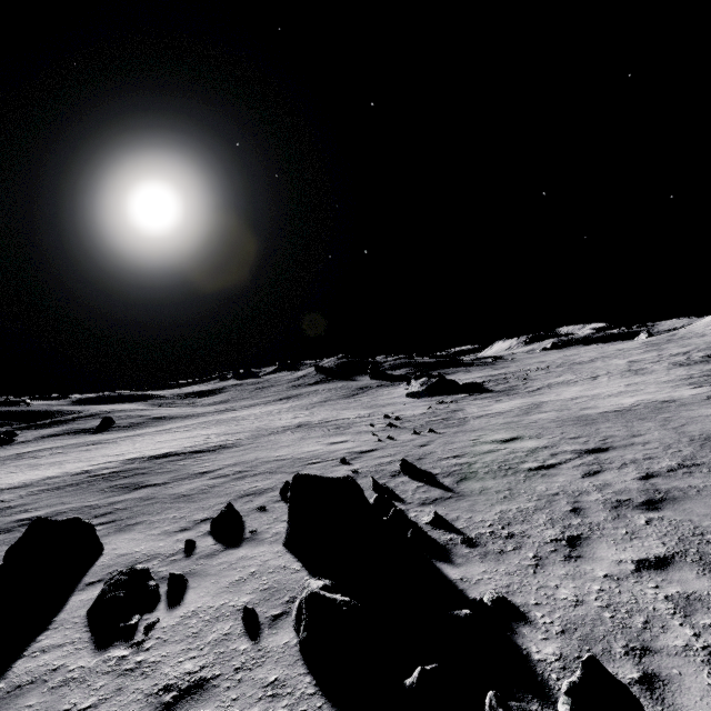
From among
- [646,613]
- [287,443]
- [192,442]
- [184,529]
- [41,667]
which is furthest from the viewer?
[192,442]

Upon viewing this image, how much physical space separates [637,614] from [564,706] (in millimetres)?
2143

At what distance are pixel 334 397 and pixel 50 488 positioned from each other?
127 feet

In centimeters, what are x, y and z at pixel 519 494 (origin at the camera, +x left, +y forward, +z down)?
(-376, 816, 320)

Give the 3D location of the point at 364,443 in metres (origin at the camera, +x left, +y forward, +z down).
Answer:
(-0.43, 16.31, 4.05)

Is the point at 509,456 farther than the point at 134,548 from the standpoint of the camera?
Yes

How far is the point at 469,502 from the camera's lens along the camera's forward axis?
811 centimetres

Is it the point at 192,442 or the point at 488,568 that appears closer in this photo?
the point at 488,568

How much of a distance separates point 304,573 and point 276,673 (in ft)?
6.74

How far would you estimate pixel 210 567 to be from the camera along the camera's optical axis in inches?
259

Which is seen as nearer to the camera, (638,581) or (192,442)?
(638,581)

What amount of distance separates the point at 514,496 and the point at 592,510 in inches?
61.5

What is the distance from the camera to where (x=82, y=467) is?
20.0m

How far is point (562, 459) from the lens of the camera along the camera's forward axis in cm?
1027

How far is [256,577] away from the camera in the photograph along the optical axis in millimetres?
6012

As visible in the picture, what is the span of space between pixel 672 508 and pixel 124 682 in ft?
29.1

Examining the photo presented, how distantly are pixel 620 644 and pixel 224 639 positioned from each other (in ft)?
14.9

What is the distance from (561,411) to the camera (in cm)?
1748

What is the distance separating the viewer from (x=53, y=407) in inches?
2719

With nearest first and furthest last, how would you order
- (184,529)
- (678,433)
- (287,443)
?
(184,529)
(678,433)
(287,443)

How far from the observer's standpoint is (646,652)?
359cm

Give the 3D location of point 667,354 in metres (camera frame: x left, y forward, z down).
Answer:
(-33.75, 38.50, -0.06)

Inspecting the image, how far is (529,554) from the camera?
5645mm
